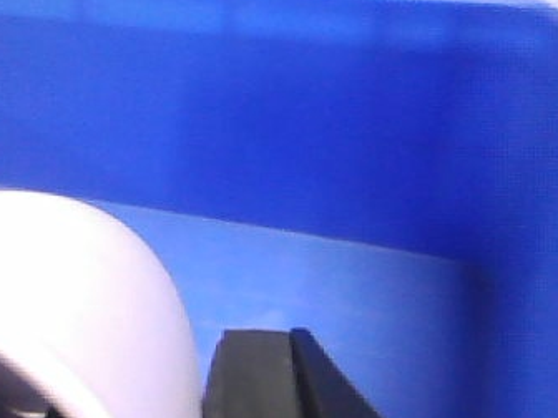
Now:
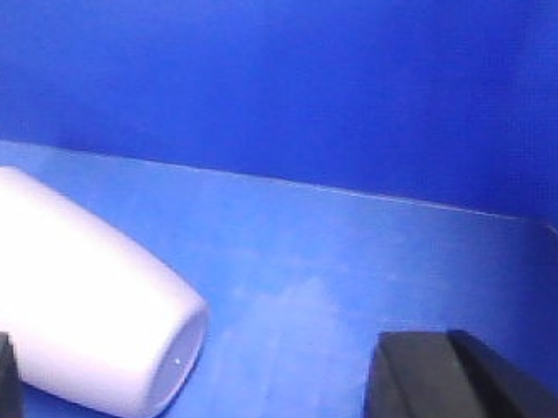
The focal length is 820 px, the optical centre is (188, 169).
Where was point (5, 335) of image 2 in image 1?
moved
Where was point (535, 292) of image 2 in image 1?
[463, 327]
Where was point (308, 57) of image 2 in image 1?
[267, 116]
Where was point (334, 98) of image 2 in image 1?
[290, 153]
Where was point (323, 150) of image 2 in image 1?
[280, 198]
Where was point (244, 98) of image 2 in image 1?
[211, 151]
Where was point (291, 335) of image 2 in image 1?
hidden
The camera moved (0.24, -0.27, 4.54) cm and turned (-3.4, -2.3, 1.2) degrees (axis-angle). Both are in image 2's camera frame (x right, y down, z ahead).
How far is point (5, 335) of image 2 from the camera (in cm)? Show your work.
Match in image 1: it moved, so can't triangulate
Depth ~ 11.6 cm
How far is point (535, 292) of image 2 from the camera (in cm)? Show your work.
Match in image 1: (463, 327)
Lens distortion: small
With the camera's turn undone = (463, 327) rotated by (3.4, 2.3, -1.2) degrees = (500, 273)
Disparity in x = 500 - 535 = -35 px
Pixels from centre = 500 - 188 = 312 px
Depth = (focal length * move right - pixels from centre * move ahead) / disparity = (820 * 0.24 - 312 * 4.54) / (-35) = (196.8 - 1416.48) / (-35) = -1219.68 / (-35) = 34.8 cm
